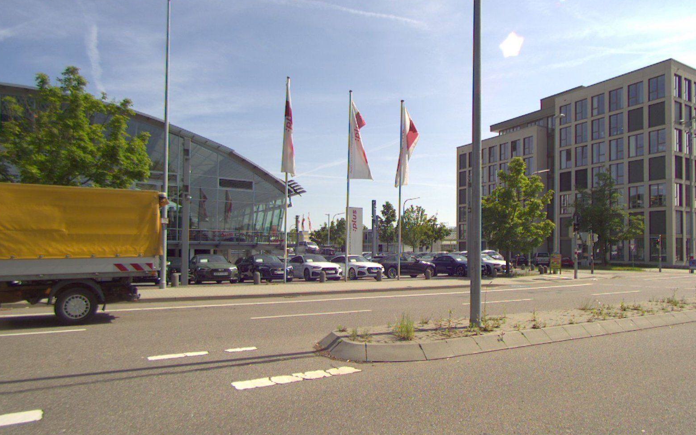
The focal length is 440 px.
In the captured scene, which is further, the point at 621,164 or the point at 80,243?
the point at 621,164

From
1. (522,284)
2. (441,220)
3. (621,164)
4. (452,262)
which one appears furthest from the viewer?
(621,164)

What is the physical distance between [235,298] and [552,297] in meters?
9.36

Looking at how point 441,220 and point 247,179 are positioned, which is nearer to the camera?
point 247,179

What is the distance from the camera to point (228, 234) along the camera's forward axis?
35.3 m

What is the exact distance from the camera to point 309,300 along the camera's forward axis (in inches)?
489

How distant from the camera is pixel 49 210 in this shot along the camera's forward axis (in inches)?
322

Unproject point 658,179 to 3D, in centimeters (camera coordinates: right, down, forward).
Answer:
(4191, -491, 5882)

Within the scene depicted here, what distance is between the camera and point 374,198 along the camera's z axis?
3625 cm

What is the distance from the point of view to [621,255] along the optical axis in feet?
203

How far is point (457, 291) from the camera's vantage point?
15.2m

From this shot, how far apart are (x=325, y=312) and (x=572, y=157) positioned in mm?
70988

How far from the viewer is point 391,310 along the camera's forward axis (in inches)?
380

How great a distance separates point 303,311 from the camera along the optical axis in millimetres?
9868

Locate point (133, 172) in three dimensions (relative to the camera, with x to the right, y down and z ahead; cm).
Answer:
(-798, -158, 1665)

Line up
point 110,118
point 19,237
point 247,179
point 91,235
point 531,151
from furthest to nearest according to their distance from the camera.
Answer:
point 531,151 → point 247,179 → point 110,118 → point 91,235 → point 19,237

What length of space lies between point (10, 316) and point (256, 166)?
95.8 ft

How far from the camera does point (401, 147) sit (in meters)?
22.6

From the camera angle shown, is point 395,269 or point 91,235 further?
point 395,269

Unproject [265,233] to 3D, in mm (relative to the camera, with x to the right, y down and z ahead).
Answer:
(-6788, 1272, 36600)

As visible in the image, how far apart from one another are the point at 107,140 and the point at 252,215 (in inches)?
909

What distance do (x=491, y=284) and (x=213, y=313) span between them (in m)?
12.4

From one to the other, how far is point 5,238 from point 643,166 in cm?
7051
